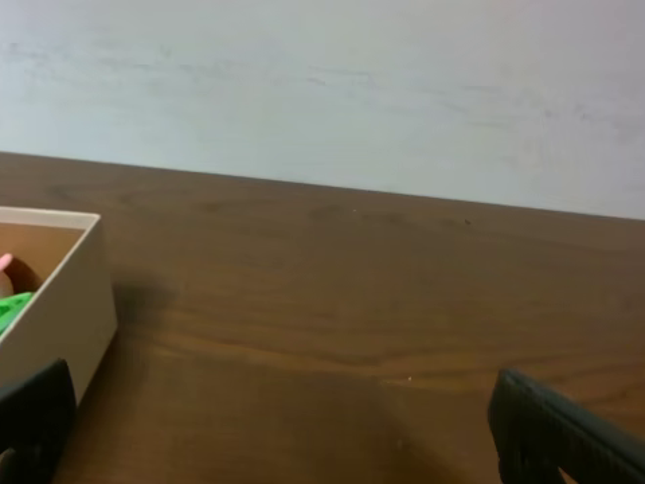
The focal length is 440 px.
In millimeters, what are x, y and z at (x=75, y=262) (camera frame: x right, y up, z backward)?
(-144, -12, -242)

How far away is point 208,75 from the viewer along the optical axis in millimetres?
540

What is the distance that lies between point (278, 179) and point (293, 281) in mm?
235

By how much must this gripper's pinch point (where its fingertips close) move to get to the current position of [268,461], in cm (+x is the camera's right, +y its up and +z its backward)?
(-2.3, -9.7, -16.3)

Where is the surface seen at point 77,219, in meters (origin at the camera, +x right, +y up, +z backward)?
(-0.164, 0.015, -0.275)

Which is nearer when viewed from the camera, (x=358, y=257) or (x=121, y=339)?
(x=121, y=339)

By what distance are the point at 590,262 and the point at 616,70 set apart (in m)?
0.23

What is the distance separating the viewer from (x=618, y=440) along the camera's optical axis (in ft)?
0.23

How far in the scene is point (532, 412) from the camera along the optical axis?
0.277 feet

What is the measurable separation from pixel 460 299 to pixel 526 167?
26.6 cm

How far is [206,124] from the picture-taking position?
0.57m

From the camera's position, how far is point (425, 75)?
53.9cm

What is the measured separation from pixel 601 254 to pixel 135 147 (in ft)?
1.98

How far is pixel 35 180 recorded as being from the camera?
526mm

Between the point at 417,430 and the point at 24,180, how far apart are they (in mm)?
539

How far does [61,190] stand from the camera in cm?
51.3

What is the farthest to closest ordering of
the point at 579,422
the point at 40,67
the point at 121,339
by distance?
the point at 40,67 → the point at 121,339 → the point at 579,422

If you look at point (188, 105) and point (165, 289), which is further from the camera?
point (188, 105)

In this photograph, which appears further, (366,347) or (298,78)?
(298,78)

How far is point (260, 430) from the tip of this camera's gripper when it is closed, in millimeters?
201

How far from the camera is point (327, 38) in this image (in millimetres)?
519

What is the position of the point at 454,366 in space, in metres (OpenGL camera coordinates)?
(0.101, -0.096, -0.347)

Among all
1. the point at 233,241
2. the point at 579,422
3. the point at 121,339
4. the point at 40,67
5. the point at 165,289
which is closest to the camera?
the point at 579,422

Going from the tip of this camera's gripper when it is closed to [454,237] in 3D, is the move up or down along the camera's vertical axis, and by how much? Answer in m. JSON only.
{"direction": "up", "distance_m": 0.040}

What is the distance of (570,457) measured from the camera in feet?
0.24

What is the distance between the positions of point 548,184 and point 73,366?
0.59 metres

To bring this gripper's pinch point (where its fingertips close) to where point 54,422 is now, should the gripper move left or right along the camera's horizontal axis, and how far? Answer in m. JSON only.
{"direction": "left", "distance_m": 0.045}
